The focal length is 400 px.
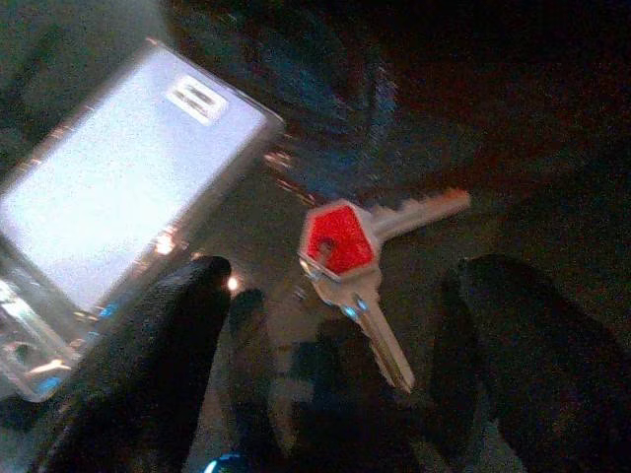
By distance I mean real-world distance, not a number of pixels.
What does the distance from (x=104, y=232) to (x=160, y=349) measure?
0.071 meters

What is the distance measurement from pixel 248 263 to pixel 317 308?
0.026 m

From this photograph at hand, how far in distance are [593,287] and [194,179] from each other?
0.383 ft

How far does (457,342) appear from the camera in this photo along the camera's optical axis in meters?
0.093

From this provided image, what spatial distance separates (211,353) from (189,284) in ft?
0.075

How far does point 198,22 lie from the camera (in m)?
0.151

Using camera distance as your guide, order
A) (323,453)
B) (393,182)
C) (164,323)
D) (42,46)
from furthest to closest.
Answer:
(42,46) → (393,182) → (323,453) → (164,323)

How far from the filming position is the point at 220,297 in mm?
106

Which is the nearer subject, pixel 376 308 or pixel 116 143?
pixel 376 308

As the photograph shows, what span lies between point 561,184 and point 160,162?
0.125m

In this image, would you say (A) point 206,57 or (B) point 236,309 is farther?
(A) point 206,57

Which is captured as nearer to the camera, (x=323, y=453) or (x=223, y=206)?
(x=323, y=453)

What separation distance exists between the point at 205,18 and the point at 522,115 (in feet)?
0.390

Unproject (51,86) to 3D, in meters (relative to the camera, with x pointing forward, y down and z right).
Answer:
(0.144, -0.053, -0.095)

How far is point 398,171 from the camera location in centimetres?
12.6

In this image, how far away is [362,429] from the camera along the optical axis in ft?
0.324

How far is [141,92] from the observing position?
14.1 centimetres

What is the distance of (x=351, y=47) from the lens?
0.142m

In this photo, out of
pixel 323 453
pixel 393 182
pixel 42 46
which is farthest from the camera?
pixel 42 46

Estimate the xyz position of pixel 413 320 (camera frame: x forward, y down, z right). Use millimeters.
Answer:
(104, 23, 26)

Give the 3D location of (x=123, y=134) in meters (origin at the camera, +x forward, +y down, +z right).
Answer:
(0.135, -0.033, -0.065)

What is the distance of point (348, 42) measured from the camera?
0.143 meters

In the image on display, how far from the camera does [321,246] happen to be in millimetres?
111
